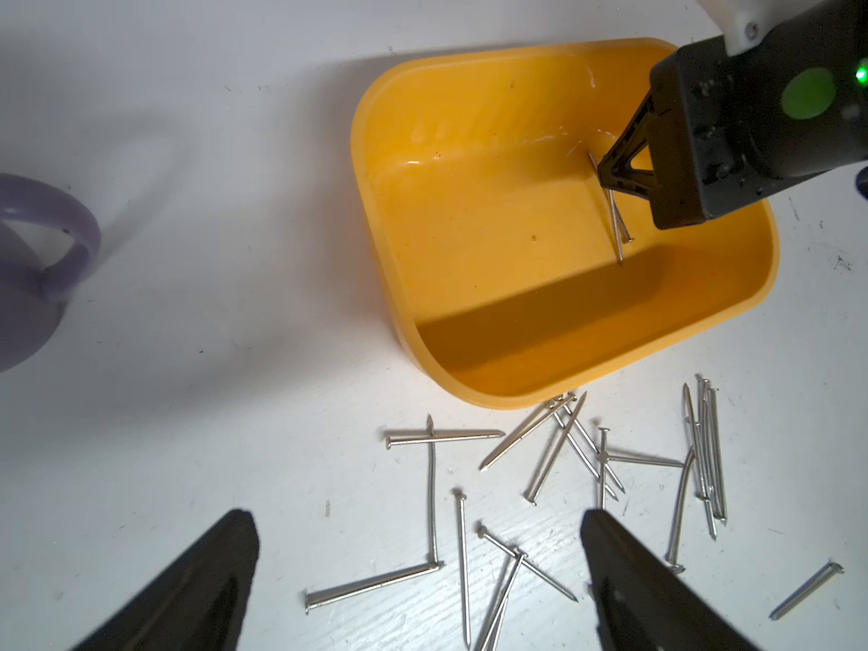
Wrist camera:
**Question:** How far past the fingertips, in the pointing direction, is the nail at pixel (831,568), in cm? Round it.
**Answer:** I'd say 10 centimeters.

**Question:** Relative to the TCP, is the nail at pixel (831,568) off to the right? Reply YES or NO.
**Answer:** YES.

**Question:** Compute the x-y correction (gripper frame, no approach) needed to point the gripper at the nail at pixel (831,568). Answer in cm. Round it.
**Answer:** It's 31 centimeters to the right and 19 centimeters down.

